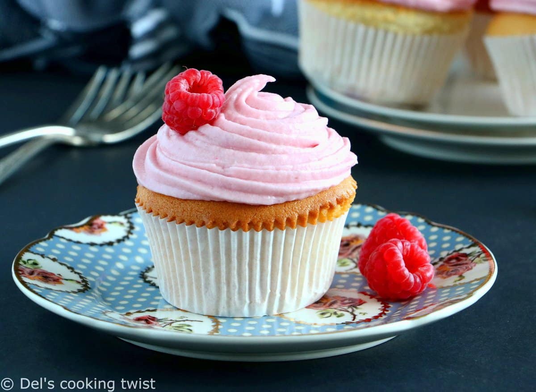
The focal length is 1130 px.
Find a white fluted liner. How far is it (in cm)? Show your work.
Location: (242, 266)
Opposite edges: (155, 265), (334, 268)
Span in the image = sqrt((334 - 155)**2 + (268 - 265)**2) = 179 px
Actual span ~ 5.7 cm
Depth = focal length * actual span / span in the image = 1130 * 5.7 / 179 = 36.0 cm
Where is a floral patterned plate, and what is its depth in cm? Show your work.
Location: (320, 328)
Opposite edges: (16, 283), (478, 298)
Span in the image = sqrt((478 - 16)**2 + (298 - 283)**2) = 462 px
Actual span ~ 14.8 cm
Depth = focal length * actual span / span in the image = 1130 * 14.8 / 462 = 36.2 cm
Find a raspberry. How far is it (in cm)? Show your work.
Location: (399, 269)
Opposite edges: (364, 276), (431, 264)
Span in the image = sqrt((431 - 364)**2 + (276 - 264)**2) = 68 px
Actual span ~ 2.2 cm
Depth = focal length * actual span / span in the image = 1130 * 2.2 / 68 = 36.6 cm
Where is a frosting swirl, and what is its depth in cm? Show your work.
Location: (247, 152)
Opposite edges: (133, 163), (348, 142)
Span in the image = sqrt((348 - 133)**2 + (163 - 142)**2) = 216 px
Actual span ~ 6.8 cm
Depth = focal length * actual span / span in the image = 1130 * 6.8 / 216 = 35.6 cm
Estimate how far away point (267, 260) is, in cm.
36.3
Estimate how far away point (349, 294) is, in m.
0.379
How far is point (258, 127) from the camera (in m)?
0.358
